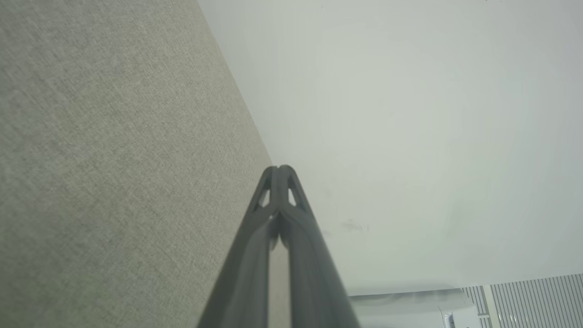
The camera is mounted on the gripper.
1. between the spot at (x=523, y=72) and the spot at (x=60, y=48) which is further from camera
the spot at (x=523, y=72)
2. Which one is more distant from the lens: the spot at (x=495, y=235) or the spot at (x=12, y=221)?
the spot at (x=495, y=235)
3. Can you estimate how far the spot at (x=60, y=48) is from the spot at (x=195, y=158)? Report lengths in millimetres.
about 125 mm
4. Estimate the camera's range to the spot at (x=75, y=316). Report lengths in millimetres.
about 125 mm
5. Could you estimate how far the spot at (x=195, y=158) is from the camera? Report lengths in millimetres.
about 235 mm
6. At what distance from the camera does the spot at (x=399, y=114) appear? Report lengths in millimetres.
about 606 mm
